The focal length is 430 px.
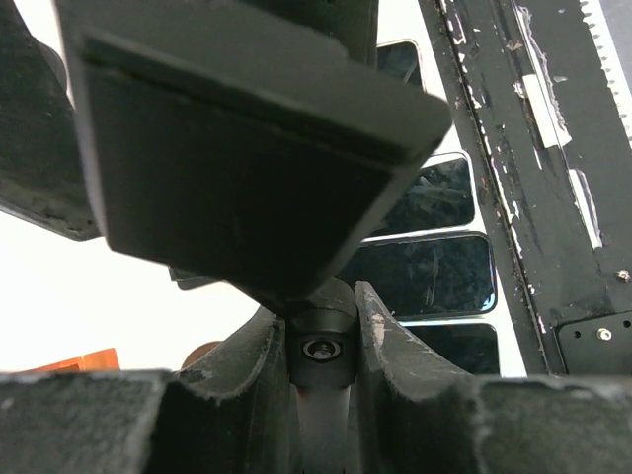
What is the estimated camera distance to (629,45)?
1.191ft

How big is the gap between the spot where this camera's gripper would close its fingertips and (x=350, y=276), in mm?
262

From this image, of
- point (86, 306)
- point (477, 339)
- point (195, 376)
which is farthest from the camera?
point (86, 306)

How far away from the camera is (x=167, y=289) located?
1.527 feet

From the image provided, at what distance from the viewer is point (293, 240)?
0.248ft

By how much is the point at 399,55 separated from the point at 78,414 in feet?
1.41

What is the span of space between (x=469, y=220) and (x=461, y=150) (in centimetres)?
6.6

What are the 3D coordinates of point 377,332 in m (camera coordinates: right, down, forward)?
(0.014, 0.022, 0.097)

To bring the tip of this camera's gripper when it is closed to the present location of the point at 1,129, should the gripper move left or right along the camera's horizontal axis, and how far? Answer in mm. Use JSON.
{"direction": "left", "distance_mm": 70}

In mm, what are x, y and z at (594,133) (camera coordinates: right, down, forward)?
(246, -91, 365)

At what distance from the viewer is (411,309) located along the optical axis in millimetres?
392

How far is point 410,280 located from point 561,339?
138 millimetres

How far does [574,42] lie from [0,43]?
43.1cm

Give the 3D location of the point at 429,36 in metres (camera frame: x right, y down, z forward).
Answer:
(0.110, -0.196, 0.411)

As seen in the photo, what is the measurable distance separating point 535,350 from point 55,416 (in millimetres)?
412

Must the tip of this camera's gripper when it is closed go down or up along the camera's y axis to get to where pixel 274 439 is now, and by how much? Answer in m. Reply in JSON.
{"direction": "down", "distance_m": 0.024}

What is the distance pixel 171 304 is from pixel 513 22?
1.451ft

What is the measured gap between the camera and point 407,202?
39.8 centimetres

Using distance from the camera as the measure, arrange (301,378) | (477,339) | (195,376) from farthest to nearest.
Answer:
(477,339) > (301,378) > (195,376)

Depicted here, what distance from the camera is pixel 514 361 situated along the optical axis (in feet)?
1.23

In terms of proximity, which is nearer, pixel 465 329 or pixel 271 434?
pixel 271 434

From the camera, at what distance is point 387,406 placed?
0.06m

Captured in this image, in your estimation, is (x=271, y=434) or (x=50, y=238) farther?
(x=50, y=238)

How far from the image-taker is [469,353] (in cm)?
37.7

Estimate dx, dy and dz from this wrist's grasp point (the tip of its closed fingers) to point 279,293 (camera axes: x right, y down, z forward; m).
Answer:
(-0.011, -0.007, -0.061)

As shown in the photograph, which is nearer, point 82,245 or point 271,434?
point 271,434

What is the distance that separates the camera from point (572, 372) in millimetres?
357
